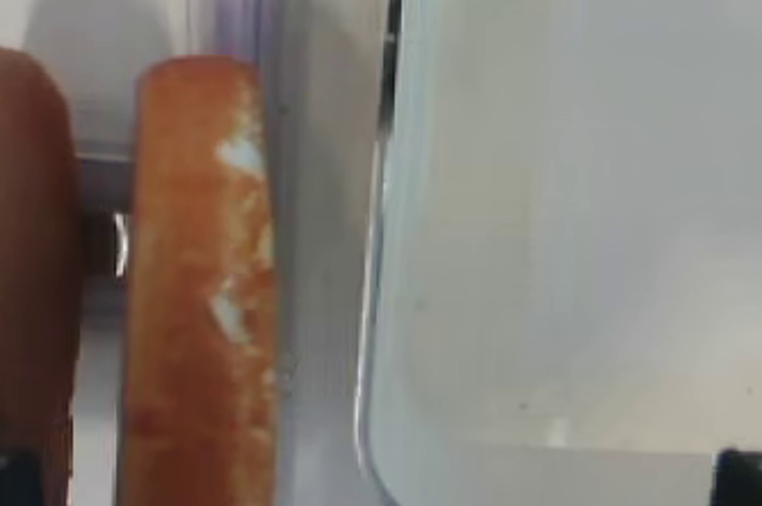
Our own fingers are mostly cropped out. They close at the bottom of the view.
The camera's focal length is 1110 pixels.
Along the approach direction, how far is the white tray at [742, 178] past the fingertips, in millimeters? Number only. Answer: 103
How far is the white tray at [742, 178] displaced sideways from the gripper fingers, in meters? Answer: 0.073 to the right
